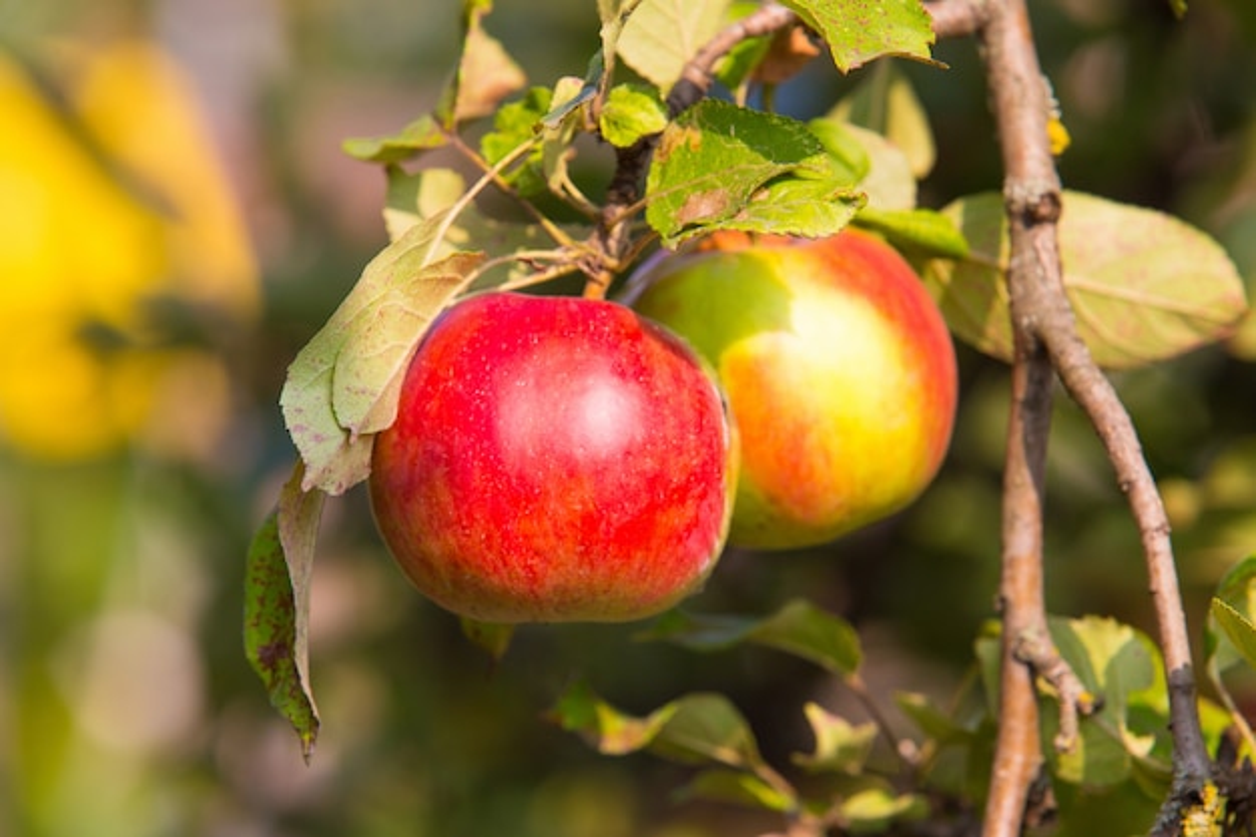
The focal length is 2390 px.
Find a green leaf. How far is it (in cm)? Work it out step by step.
Location: (1104, 282)
Edge pixels: (923, 265), (1240, 294)
Size in pixels = sqrt((1240 - 923)^2 + (294 - 265)^2) = 318 px
Physical size: about 7.6 cm
Depth = focal length * physical size / size in pixels = 2390 * 7.6 / 318 = 57.1 cm
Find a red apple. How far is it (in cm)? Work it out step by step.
Location: (554, 462)
Edge pixels: (378, 442), (735, 482)
Size in pixels = sqrt((735 - 378)^2 + (482 - 442)^2) = 359 px
Physical size: about 7.2 cm
Depth = focal length * physical size / size in pixels = 2390 * 7.2 / 359 = 47.9 cm
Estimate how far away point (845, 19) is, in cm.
45.2
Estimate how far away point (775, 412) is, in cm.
53.6
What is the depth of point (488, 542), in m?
0.474
